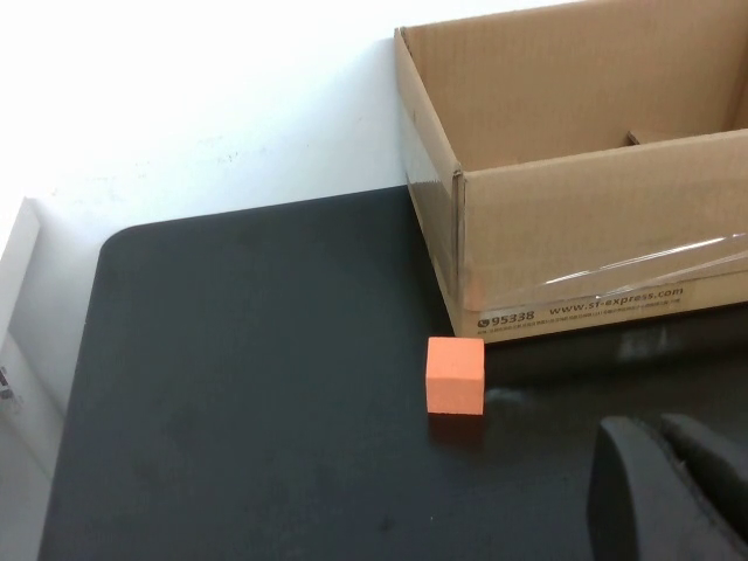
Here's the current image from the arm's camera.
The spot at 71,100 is 0.128 meters above the table.
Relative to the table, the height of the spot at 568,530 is 0.000 meters.
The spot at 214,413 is 0.000 meters above the table.
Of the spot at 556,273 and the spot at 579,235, the spot at 556,273 is lower.
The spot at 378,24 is 0.154 meters above the table.
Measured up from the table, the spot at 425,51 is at 0.132 meters.
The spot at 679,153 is 0.149 meters above the table.
